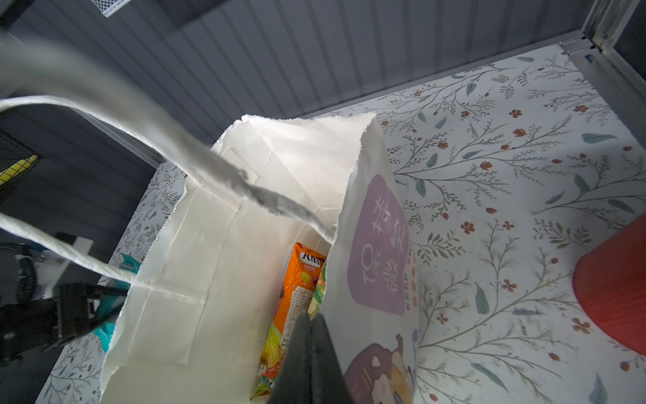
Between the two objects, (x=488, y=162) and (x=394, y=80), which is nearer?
(x=488, y=162)

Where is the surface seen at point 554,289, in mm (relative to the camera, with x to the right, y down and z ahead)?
(279, 99, 258)

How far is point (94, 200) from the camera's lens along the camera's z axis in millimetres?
678

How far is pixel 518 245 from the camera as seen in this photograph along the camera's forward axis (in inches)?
11.43

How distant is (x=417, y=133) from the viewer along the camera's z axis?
43.7 centimetres

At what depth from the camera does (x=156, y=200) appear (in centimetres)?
71.8

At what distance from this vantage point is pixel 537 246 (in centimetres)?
28.2

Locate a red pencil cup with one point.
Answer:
(615, 297)

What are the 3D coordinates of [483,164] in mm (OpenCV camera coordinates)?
(274, -48, 357)

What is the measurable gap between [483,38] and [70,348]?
1133 mm

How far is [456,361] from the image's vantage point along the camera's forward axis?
262 millimetres

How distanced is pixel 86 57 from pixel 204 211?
0.658 metres

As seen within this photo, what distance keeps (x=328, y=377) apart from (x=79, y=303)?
0.407m

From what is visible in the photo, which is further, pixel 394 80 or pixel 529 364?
pixel 394 80

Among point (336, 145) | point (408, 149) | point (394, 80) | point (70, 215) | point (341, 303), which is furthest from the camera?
point (70, 215)

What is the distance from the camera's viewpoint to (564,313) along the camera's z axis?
24.6cm

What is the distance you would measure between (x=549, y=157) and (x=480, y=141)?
3.39 inches

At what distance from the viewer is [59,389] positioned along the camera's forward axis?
49.5 cm
